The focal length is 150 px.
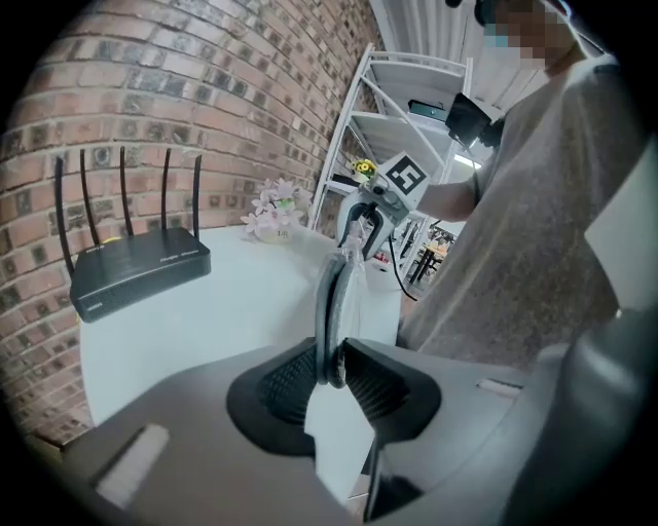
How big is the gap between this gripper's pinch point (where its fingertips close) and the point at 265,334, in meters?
0.141

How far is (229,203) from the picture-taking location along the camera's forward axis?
0.468 m

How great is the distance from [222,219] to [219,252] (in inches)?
7.89

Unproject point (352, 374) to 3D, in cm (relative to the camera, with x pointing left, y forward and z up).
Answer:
(-1.8, 9.5, -8.2)

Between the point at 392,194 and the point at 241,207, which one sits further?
the point at 241,207

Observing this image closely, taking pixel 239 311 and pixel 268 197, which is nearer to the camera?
pixel 239 311

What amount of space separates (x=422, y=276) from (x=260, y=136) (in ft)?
10.924

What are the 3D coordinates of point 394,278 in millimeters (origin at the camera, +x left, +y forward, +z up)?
(-237, 523, -67)

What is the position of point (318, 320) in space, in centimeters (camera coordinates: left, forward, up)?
(0.7, 11.2, -4.5)

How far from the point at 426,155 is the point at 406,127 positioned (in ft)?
0.985

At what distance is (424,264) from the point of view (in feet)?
9.044

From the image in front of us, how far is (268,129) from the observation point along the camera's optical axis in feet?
1.454

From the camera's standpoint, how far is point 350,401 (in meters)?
0.146

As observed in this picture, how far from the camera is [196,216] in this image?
0.932 ft

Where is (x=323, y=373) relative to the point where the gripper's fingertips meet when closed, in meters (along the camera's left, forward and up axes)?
(0.011, -0.009, -0.032)

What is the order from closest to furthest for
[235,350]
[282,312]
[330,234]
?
[235,350] < [282,312] < [330,234]

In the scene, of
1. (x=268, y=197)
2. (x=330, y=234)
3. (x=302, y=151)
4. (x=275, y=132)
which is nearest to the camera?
(x=268, y=197)

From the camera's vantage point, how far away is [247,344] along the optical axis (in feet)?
0.575

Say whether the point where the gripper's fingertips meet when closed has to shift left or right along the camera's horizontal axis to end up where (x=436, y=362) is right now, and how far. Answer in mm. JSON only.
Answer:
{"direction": "right", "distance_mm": 46}

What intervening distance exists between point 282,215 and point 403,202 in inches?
11.70

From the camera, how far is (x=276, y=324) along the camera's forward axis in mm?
221

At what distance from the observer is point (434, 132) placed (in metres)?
0.526

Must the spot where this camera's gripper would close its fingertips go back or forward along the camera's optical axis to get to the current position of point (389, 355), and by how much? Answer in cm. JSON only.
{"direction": "back", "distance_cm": 3.4}

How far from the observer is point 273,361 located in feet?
0.232

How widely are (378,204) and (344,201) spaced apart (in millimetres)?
62

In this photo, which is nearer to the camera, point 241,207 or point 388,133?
point 241,207

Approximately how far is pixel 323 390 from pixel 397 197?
0.310m
